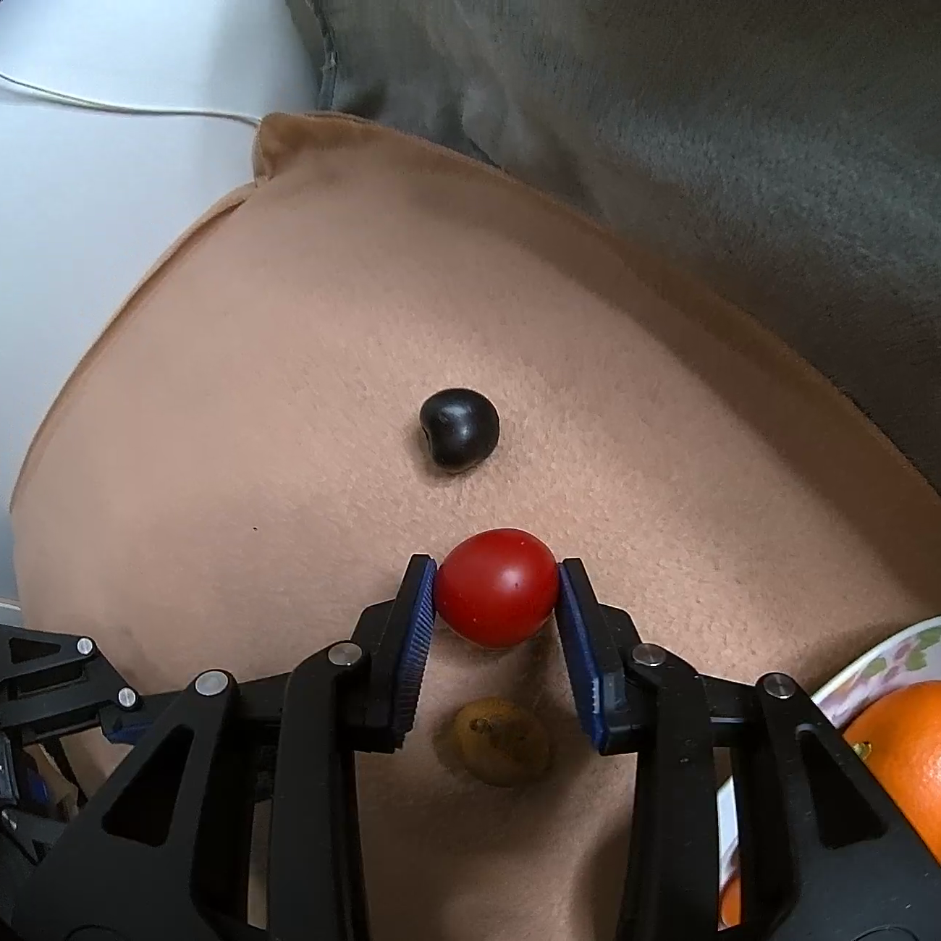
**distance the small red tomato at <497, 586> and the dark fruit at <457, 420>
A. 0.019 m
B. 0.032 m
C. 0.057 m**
C. 0.057 m

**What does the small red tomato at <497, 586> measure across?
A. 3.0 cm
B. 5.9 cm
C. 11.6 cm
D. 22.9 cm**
A. 3.0 cm

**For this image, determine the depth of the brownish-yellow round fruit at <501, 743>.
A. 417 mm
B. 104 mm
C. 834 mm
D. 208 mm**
B. 104 mm

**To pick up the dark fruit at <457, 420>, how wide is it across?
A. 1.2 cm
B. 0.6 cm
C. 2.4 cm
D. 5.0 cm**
C. 2.4 cm

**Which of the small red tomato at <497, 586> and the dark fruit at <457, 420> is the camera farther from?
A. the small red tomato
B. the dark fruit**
B. the dark fruit

